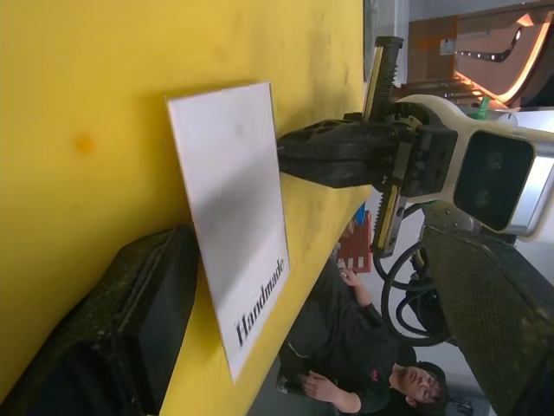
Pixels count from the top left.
**Could you estimate how far pixel <138, 227> is from the camera in cm? Answer in JSON.**
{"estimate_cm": 7.9}

**What depth does the camera see pixel <209, 21> at in cm? Answer in JSON.**
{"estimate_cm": 9.8}

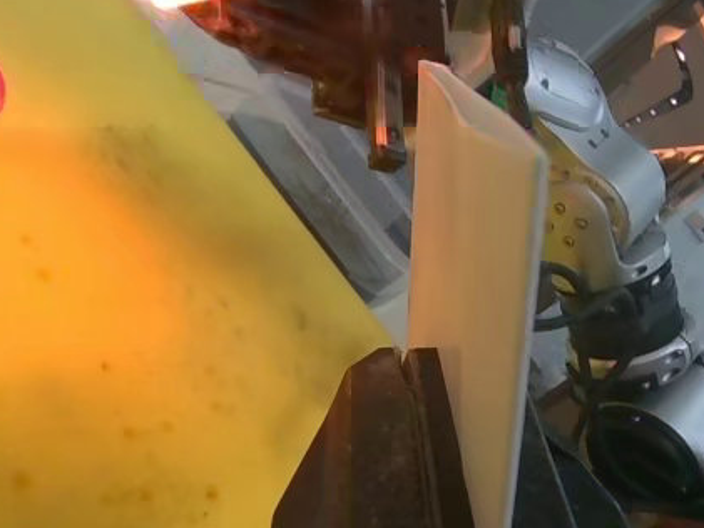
**Could you estimate how far pixel <455, 366> is from the camera in cm? Answer in JSON.**
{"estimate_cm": 6.9}

**What depth does the camera see pixel <330, 249> at in cm? Answer in JSON.**
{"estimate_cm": 50.7}

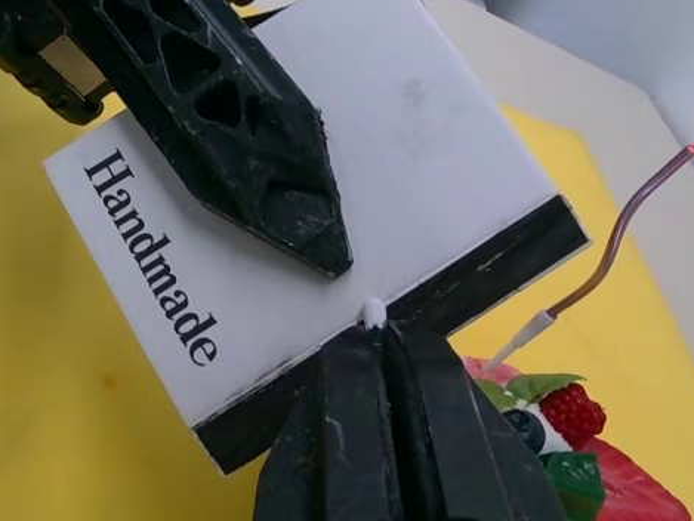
**Could you estimate how far pixel <190, 199> is from the camera in cm? Answer in JSON.**
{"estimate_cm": 11.4}

**What depth does the camera see pixel <283, 316> at in cm? Answer in JSON.**
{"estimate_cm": 11.0}

